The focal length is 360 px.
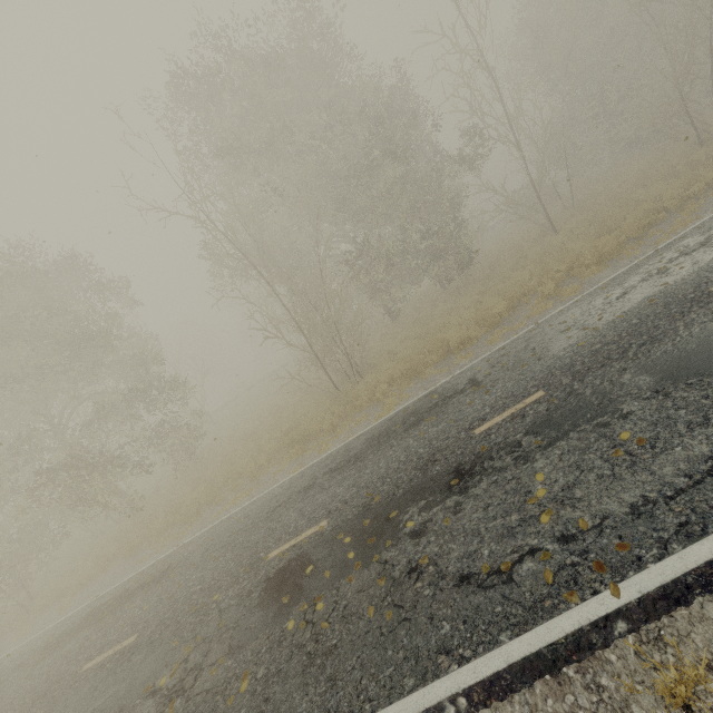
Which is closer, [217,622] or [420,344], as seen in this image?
[217,622]

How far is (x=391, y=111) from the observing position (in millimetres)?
18109

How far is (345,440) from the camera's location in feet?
37.0

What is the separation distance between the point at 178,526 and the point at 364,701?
1230 cm

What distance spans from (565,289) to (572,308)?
2171 mm

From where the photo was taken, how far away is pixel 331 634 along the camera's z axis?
4863 millimetres

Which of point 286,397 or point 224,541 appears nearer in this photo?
point 224,541

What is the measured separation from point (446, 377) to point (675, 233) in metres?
7.70

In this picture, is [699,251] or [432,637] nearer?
[432,637]

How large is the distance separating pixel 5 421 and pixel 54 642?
1201cm

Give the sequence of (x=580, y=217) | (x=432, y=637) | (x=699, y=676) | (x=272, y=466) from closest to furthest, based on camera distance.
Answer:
(x=699, y=676) < (x=432, y=637) < (x=272, y=466) < (x=580, y=217)

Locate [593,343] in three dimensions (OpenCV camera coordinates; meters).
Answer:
(4.83, -0.26, 7.28)

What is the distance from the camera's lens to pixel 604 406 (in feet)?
18.2

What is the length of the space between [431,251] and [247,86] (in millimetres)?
11931

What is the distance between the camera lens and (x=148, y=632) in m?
7.58

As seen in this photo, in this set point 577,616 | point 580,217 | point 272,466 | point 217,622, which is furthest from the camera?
point 580,217

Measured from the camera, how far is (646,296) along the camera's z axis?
25.2 ft

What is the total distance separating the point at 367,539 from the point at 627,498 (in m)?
3.84

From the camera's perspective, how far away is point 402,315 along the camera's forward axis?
2417 centimetres

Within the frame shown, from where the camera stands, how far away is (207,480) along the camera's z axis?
55.1 ft

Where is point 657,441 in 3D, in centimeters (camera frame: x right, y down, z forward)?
(381, 108, 451)

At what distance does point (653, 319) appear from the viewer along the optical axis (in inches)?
267

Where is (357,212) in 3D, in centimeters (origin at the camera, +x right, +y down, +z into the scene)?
(3, -794, 1962)
